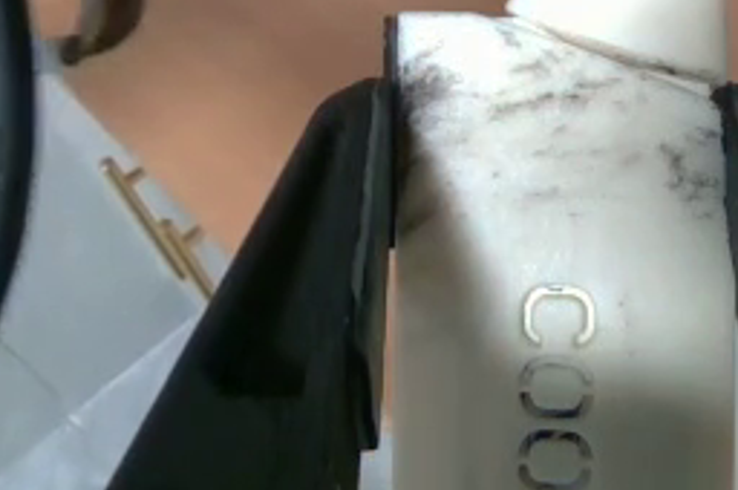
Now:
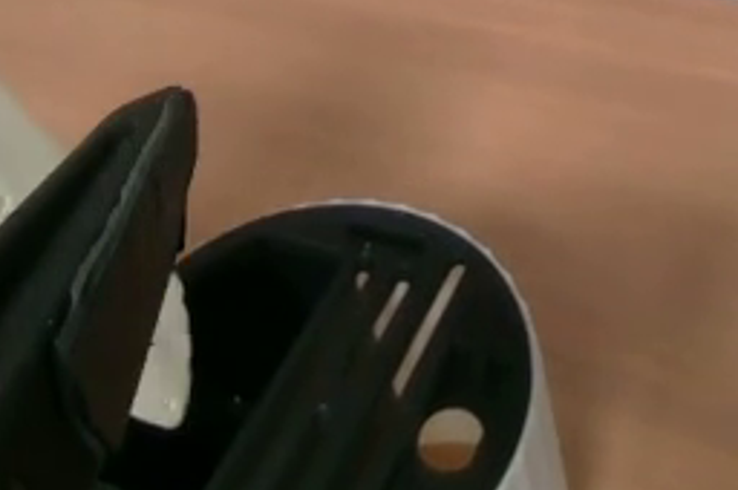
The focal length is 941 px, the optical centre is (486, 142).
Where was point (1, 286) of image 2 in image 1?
on the gripper
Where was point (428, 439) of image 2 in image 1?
out of view
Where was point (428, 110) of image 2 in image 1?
out of view
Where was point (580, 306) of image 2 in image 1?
out of view
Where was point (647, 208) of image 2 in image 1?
out of view
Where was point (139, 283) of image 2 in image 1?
on the gripper
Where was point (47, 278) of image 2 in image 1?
on the gripper
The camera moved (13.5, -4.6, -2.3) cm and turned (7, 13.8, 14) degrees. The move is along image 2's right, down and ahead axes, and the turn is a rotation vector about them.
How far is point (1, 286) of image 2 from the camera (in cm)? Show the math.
Same point in image 1: it moves with the camera, so can't triangulate
Estimated depth ~ 8.9 cm
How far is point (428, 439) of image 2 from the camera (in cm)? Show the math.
Same point in image 1: out of view, so can't triangulate
Estimated depth ~ 28.4 cm
